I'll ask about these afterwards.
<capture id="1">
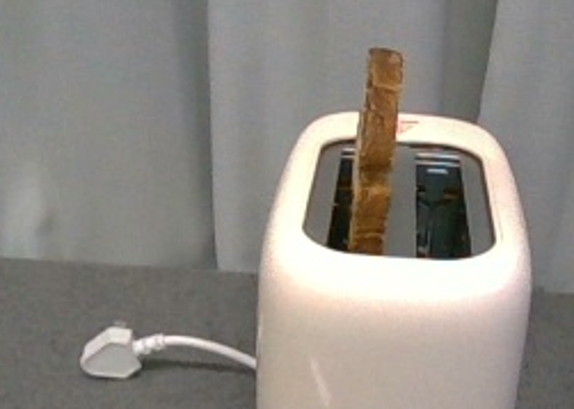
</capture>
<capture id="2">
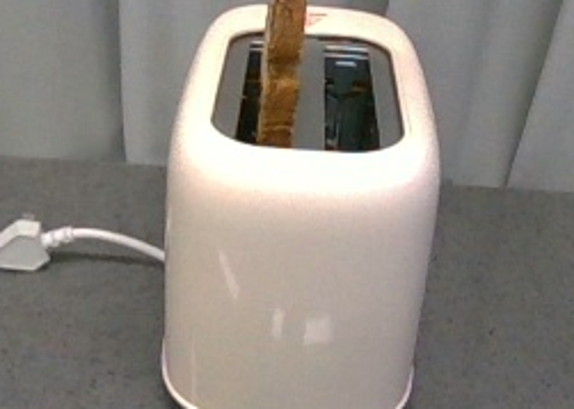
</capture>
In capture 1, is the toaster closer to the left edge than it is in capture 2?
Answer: no
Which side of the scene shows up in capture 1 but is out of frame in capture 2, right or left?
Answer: left
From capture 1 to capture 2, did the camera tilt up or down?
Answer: down
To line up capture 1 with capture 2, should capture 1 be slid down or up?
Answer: up
